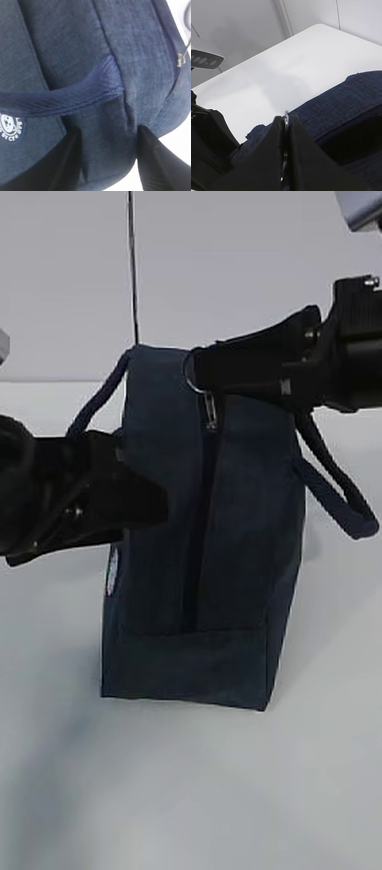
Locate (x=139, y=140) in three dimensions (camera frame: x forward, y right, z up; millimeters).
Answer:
(106, 24, -25)

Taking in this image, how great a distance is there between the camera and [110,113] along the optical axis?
0.350 feet

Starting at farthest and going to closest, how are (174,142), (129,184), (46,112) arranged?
(174,142)
(129,184)
(46,112)

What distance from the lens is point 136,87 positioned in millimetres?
107

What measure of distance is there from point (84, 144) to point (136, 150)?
31 millimetres

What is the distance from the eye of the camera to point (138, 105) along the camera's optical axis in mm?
111

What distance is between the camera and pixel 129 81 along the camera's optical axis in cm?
10.5

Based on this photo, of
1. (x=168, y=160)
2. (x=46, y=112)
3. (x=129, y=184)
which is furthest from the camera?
(x=129, y=184)

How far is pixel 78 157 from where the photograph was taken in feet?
0.353

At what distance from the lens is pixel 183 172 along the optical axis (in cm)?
7.1

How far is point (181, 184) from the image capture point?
0.063 m

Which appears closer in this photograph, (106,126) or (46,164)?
(46,164)

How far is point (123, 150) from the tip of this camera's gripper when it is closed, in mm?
12

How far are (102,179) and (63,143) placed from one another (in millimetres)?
39

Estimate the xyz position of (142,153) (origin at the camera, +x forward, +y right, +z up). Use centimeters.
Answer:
(10.1, 2.5, -3.0)

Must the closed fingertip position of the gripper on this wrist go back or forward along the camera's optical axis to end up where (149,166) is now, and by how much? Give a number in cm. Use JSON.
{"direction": "back", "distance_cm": 3.0}

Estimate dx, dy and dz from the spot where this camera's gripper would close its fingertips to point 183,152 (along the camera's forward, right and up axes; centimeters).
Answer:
(33.5, 19.6, -10.3)

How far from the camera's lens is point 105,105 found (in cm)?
10.7

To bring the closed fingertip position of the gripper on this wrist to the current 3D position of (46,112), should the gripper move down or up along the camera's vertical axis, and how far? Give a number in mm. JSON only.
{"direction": "up", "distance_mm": 23}

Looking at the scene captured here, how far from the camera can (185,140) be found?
47.6 centimetres

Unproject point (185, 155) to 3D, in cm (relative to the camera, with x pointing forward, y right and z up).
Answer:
(45.7, 21.0, -14.1)

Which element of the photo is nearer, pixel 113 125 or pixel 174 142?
pixel 113 125

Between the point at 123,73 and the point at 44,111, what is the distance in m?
0.045

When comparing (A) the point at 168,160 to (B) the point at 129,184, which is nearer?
(A) the point at 168,160

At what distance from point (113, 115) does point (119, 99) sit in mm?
10

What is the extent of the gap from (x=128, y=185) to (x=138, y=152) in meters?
0.250
